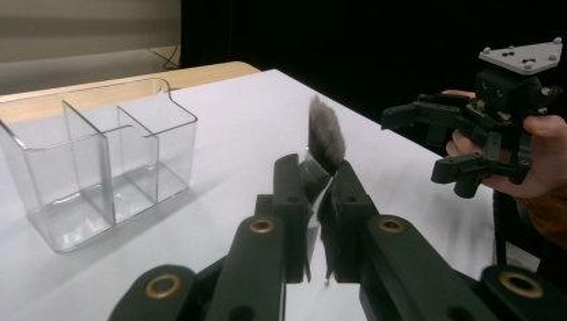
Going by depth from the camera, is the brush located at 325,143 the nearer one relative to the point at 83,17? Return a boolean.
True
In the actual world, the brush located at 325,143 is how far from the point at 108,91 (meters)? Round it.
0.23
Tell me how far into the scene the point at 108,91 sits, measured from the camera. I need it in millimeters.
244
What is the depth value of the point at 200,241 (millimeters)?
268
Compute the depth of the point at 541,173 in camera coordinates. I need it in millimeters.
292
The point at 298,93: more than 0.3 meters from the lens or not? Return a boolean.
True
